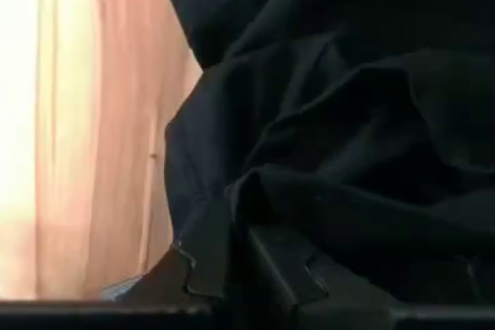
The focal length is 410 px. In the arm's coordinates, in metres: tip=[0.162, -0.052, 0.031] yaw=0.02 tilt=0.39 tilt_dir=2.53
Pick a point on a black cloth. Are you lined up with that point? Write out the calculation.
Black cloth: at (380, 124)
Where the gripper would land: (255, 191)
Offset right in the picture ≈ 0.039 m
Offset up in the picture ≈ 0.025 m
Picture right, in the arm's axes = (cos(yaw), sin(yaw)) = (cos(0.02), sin(0.02)) = (1.000, 0.020)
Picture up, in the arm's axes = (-sin(yaw), cos(yaw)) = (-0.020, 1.000)
Move = offset right * picture right + offset up * picture up = 0.039 * (1.000, 0.020) + 0.025 * (-0.020, 1.000) = (0.038, 0.026) m
Target = tip + move = (0.162, -0.052) + (0.038, 0.026) = (0.200, -0.026) m
Length of the move = sqrt(0.038^2 + 0.026^2) = 0.046 m
Lined up (within 0.02 m)? 0.046 >= 0.02, so no
